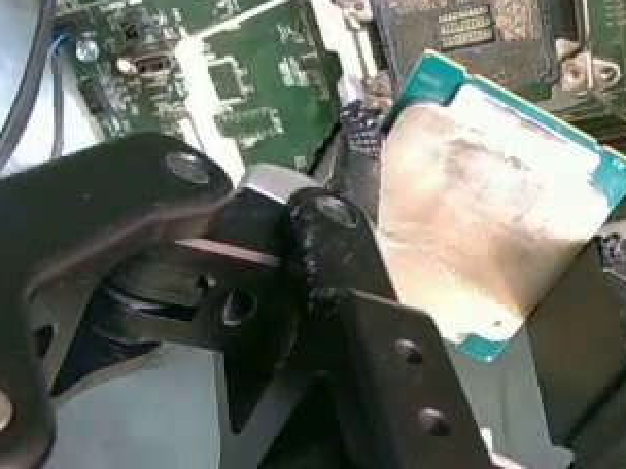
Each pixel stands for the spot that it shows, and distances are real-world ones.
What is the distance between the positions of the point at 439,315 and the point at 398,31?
15.6cm

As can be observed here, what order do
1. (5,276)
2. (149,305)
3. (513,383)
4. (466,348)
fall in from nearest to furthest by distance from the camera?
(5,276)
(149,305)
(466,348)
(513,383)

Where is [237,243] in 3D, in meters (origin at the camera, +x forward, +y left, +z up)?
(0.108, 0.009, -0.001)

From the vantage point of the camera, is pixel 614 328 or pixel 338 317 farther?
pixel 614 328

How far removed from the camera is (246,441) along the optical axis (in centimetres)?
10.0

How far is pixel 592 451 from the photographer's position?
0.380ft

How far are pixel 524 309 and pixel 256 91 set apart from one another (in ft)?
0.593

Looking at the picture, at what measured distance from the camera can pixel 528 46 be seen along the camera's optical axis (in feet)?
0.922

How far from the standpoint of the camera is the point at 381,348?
8.5cm

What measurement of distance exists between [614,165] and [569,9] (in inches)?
6.12

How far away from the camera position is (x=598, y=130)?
296 millimetres

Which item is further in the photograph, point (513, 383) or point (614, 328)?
point (513, 383)

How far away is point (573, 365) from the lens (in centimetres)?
13.2

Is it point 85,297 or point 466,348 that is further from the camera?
point 466,348

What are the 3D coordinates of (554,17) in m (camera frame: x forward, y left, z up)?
(0.275, -0.083, 0.075)

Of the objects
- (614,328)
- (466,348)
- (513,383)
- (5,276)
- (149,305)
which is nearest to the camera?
(5,276)

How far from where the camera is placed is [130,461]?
0.290m

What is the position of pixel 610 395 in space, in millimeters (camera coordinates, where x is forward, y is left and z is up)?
(120, -46, -25)

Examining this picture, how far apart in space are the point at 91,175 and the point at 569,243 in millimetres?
86

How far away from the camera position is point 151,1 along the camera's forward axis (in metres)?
0.296

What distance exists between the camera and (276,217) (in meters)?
0.117

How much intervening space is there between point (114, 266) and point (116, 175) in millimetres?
12

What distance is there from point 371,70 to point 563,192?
0.161 m
